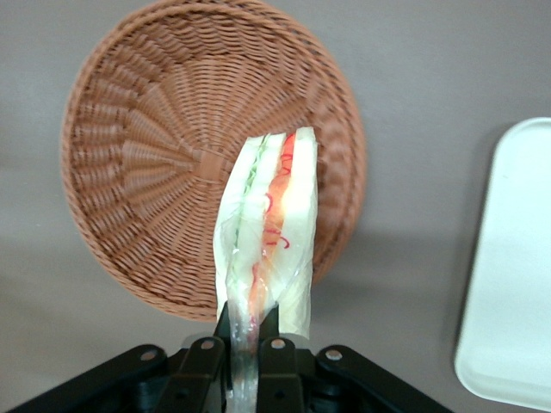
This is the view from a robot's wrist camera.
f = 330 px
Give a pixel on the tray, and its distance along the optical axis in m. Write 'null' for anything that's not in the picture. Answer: (512,285), 0.31 m
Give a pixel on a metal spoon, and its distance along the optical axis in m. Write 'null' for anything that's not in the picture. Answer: null
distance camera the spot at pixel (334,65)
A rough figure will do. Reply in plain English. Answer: About 0.26 m.
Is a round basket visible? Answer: yes
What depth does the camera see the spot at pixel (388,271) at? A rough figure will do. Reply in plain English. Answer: Roughly 0.34 m.
